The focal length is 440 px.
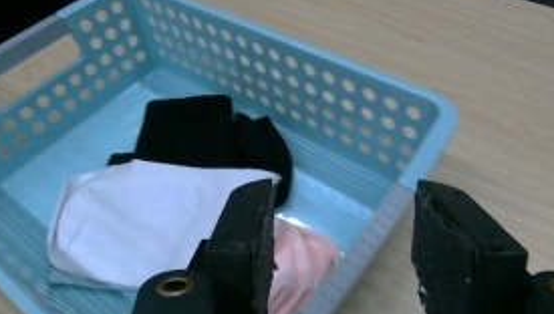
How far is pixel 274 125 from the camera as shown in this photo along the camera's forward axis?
350 mm

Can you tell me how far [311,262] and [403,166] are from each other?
0.296 feet

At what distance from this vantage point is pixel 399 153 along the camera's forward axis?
0.279m

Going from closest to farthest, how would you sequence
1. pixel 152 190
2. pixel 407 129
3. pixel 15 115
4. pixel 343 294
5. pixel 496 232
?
pixel 496 232
pixel 343 294
pixel 407 129
pixel 152 190
pixel 15 115

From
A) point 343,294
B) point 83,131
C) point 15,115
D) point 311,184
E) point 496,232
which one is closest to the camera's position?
point 496,232

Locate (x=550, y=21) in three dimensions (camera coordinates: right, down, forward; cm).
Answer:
(25.9, -12.8, 40.4)

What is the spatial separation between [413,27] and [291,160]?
0.676 ft

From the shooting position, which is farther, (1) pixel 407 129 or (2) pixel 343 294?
(1) pixel 407 129

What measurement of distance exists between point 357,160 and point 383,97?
0.209 feet

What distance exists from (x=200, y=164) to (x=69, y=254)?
99 millimetres

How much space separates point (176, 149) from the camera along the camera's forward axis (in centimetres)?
31.8

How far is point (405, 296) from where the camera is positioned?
25.1cm

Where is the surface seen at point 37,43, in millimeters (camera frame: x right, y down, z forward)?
(-173, -82, 335)

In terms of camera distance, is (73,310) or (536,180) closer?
(73,310)

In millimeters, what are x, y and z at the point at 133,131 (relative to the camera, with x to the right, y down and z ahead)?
(-116, -20, 368)

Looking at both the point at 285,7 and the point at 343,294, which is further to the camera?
the point at 285,7

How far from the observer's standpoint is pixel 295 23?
17.67 inches

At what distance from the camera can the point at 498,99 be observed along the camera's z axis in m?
0.346

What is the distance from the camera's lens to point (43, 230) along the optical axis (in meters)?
0.314

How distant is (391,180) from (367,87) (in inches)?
2.82

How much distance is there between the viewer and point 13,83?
1.430 feet

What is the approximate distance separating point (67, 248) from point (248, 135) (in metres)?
0.137

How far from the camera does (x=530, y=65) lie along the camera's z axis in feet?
1.209
